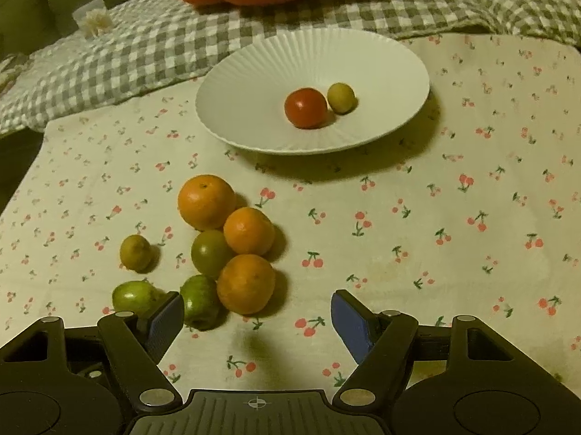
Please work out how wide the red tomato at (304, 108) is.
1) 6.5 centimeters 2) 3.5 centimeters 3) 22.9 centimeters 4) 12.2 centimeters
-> 2
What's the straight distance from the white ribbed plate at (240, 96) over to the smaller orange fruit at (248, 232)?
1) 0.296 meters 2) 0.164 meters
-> 2
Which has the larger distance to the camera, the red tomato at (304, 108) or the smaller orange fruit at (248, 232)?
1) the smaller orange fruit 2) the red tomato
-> 2
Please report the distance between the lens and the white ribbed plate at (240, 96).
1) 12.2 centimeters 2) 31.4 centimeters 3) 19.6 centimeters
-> 2
